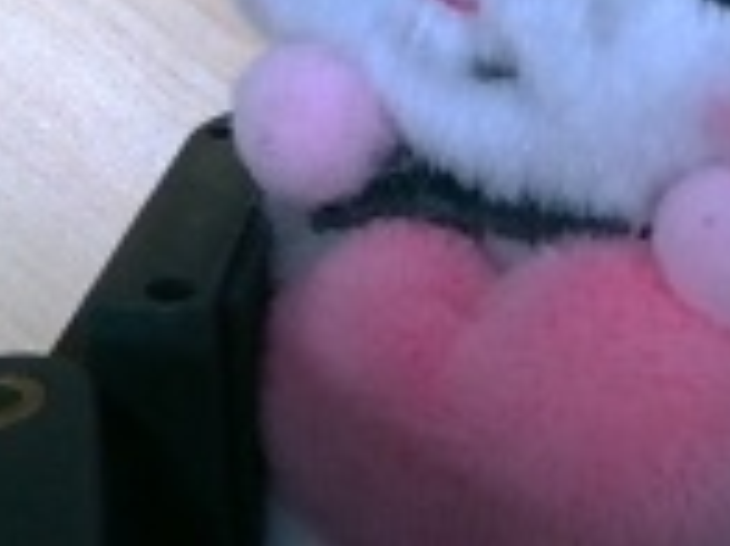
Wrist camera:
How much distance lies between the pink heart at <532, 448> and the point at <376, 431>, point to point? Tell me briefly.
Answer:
Approximately 1.1 centimeters.
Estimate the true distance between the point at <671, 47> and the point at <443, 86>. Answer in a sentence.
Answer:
The distance is about 1.5 centimeters.
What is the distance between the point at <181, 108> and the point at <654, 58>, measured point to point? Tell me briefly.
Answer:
roughly 14.6 centimeters
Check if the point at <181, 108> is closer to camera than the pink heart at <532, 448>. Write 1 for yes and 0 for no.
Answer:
0
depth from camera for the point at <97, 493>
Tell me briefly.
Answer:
Depth: 6.6 centimeters.
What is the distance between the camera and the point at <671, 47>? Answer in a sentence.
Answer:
Its depth is about 6.5 centimeters.
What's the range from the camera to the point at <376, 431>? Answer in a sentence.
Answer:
I'd estimate 7.8 centimeters.
